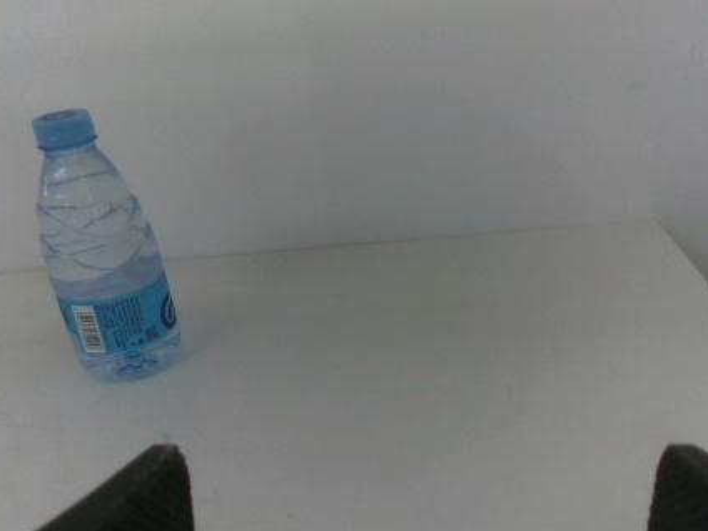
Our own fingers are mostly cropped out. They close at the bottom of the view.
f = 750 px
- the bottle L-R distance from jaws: Left by 171 millimetres.
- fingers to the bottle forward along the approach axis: 323 millimetres.
